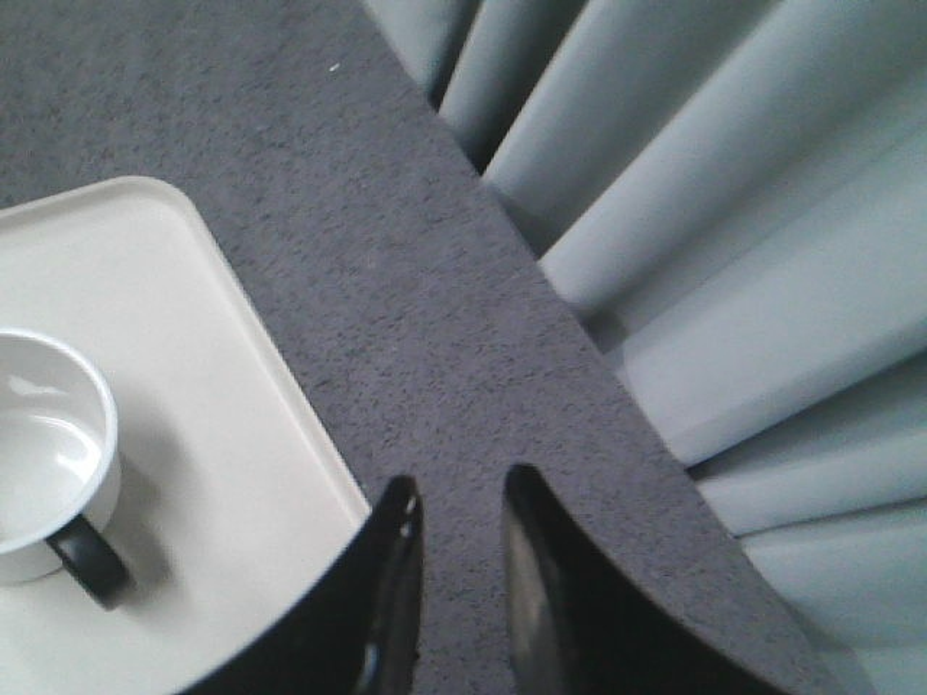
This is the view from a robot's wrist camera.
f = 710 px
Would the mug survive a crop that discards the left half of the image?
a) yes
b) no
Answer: b) no
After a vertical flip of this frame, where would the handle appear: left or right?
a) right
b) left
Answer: b) left
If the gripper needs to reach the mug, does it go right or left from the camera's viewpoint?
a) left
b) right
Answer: a) left
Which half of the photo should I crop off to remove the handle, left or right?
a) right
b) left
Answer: b) left
